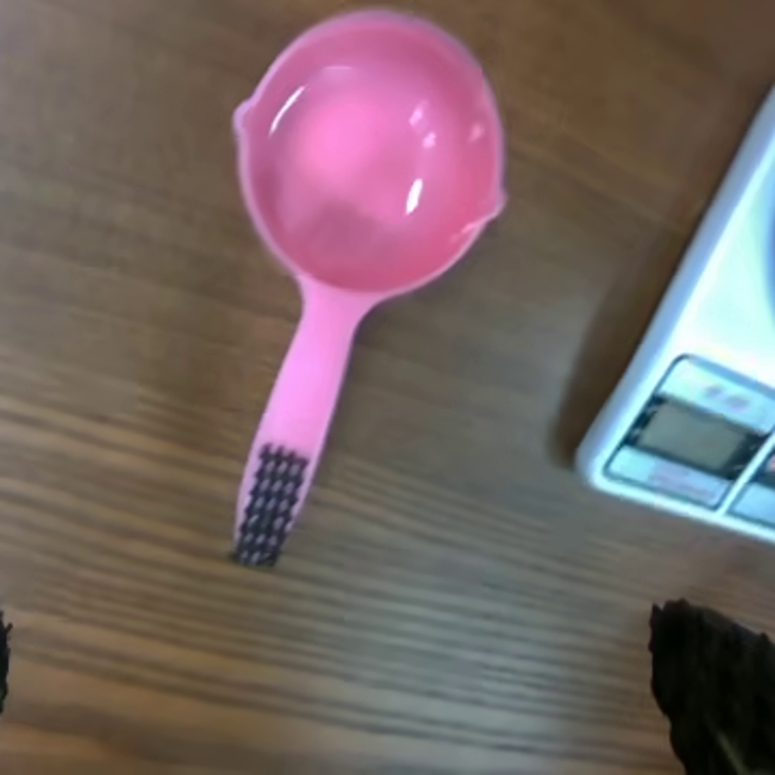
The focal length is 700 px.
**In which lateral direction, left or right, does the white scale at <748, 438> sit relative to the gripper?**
Right

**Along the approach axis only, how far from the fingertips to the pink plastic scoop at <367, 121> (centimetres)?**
Approximately 15.4 cm

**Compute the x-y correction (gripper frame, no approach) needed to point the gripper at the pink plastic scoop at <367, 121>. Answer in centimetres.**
0.7 cm to the right, then 5.2 cm up

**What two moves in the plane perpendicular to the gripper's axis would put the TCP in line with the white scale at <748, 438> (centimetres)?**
16.2 cm to the right, then 6.7 cm down

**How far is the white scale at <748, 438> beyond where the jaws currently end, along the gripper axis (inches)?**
Approximately 6.7 in

